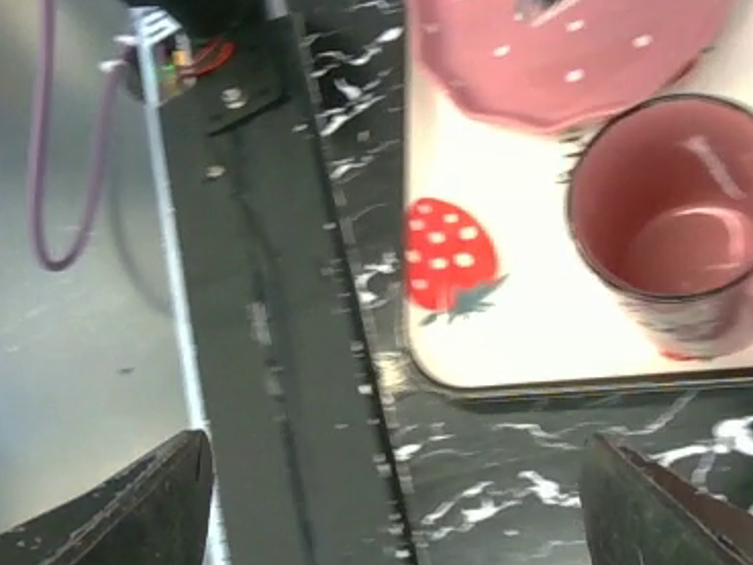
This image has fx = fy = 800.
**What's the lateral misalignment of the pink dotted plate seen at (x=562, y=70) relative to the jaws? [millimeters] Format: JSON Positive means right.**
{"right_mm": 95}

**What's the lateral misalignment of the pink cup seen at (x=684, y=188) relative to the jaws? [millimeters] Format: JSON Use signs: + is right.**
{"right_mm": 140}

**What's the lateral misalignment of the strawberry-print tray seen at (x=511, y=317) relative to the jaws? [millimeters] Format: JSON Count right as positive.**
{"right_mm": 63}

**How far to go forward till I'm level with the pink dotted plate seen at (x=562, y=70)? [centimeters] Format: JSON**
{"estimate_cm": 33.9}

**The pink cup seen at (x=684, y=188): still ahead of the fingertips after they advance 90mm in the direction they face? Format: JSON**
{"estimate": true}

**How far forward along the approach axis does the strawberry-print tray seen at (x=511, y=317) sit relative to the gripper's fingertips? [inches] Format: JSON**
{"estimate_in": 8.8}

